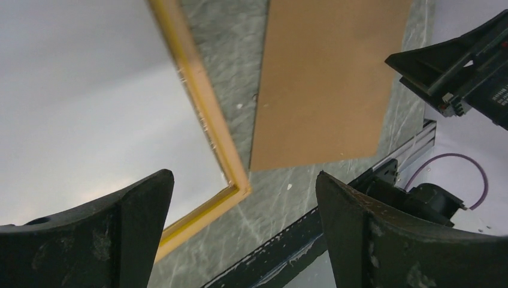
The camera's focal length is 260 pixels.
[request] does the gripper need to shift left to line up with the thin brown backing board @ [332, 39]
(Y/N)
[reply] N.
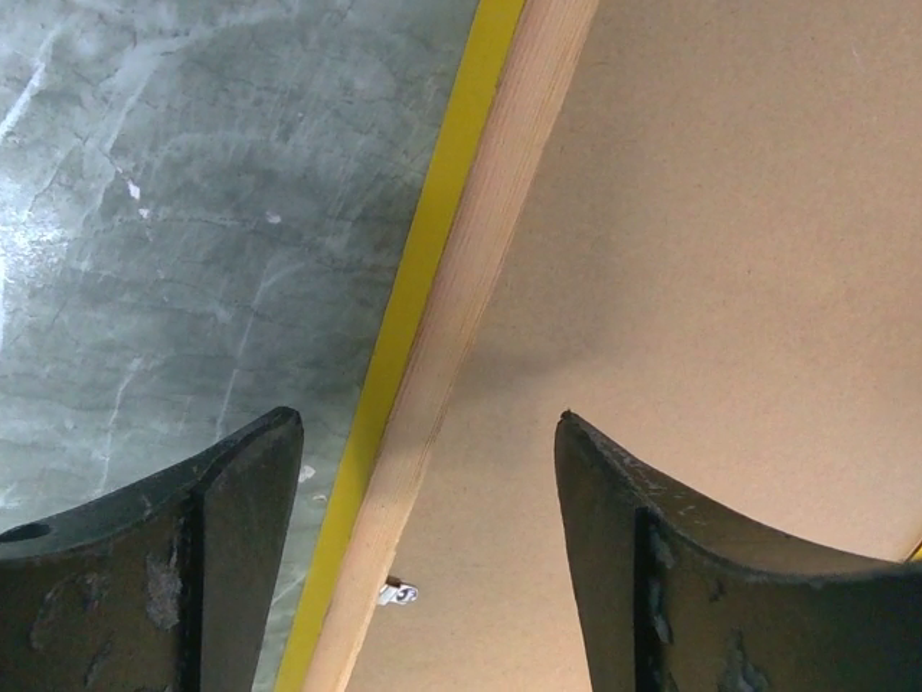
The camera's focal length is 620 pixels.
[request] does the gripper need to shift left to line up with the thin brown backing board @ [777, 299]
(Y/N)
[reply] N.
